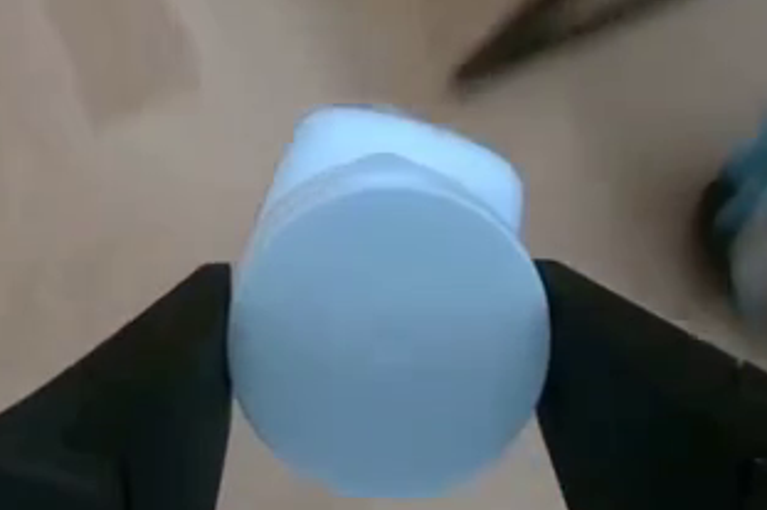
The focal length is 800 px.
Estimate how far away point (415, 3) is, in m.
0.338
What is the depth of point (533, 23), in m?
0.342
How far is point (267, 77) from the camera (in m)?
0.329
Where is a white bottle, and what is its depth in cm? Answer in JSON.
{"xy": [385, 314], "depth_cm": 9.1}
